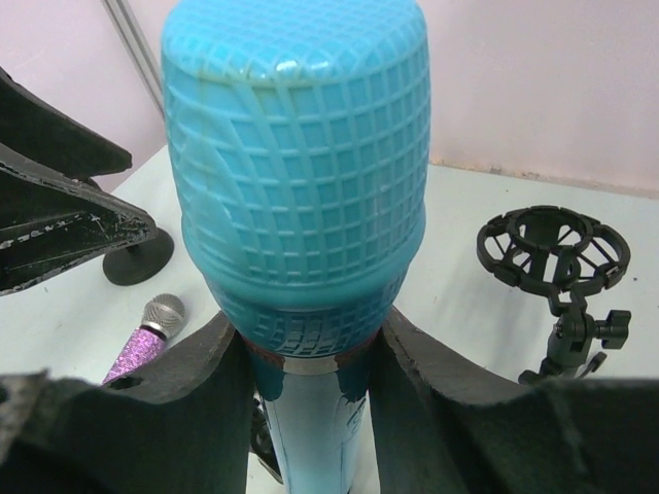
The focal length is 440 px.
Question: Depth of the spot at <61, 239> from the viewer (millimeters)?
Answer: About 205 millimeters

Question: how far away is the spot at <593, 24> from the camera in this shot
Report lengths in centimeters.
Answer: About 48.1 centimeters

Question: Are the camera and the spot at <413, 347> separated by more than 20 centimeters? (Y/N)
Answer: N

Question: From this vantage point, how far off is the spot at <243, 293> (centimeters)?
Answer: About 7.5 centimeters

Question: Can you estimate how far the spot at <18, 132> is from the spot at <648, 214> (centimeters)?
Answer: About 63.5 centimeters

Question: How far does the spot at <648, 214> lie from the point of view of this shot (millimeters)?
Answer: About 539 millimeters

